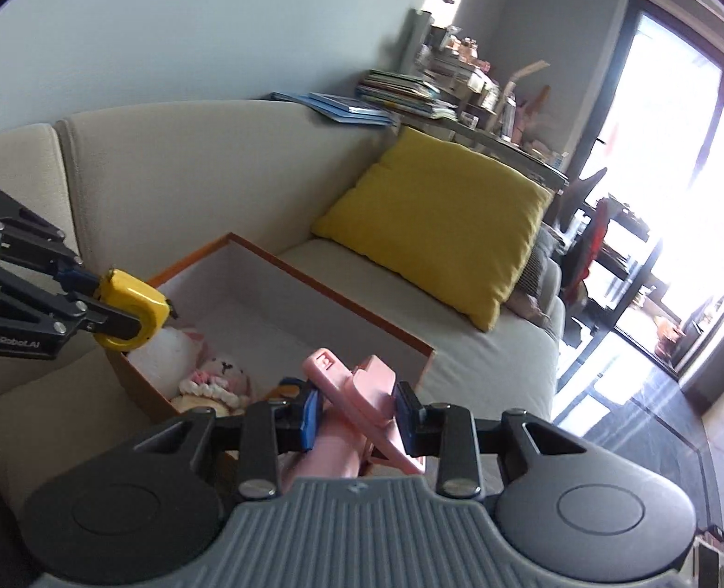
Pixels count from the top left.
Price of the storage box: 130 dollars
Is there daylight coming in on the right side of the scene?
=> Yes, bright light is coming in through the window on the right.
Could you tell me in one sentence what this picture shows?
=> A robot gripper is in front of a sofa holding an open box of soft toys, while another robot arm at the left holds a small yellow object, with a cluttered shelf and a bright window behind.
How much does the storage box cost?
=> The storage box costs 130 dollars.
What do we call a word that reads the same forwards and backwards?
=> A palindrome
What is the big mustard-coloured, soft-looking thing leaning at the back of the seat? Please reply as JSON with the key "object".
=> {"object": "pillow"}
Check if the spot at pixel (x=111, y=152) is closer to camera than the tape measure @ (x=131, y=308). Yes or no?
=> no
